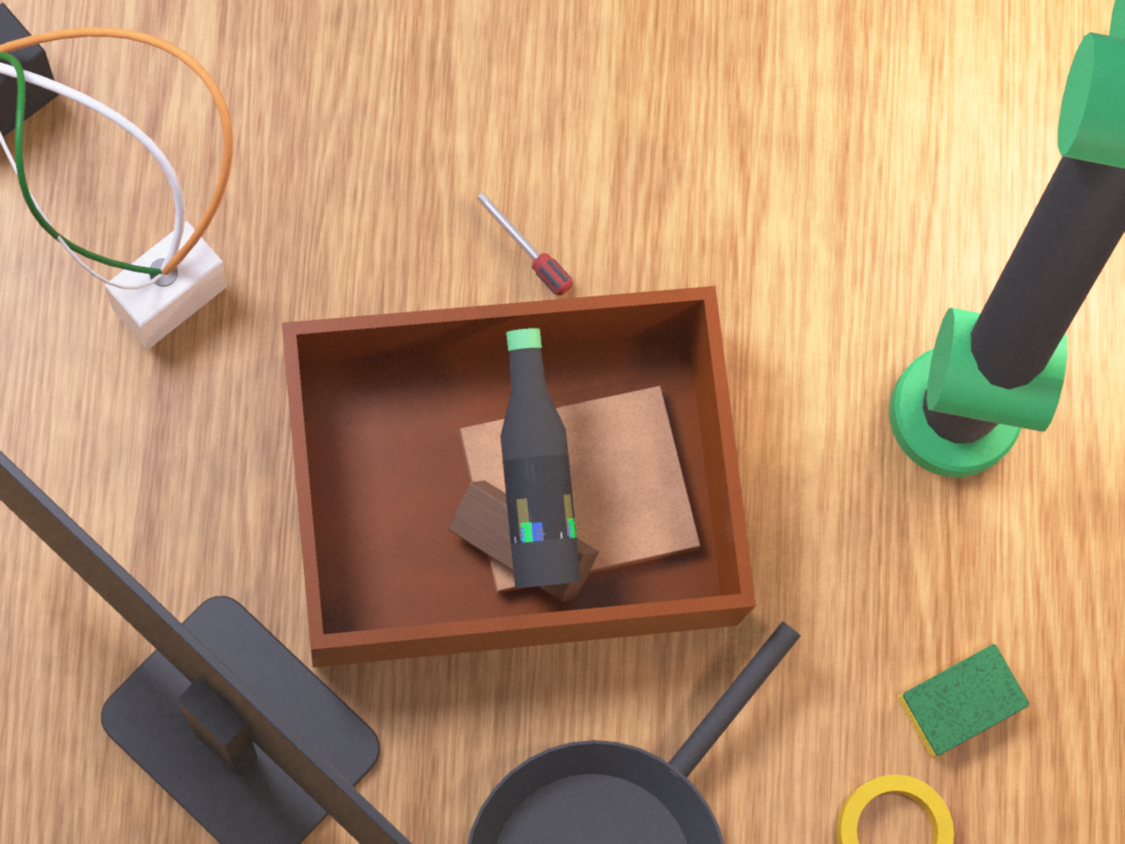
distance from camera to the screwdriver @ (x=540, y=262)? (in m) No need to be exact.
2.5
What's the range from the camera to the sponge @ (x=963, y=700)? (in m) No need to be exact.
2.4
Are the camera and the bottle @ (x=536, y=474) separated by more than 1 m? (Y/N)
Y
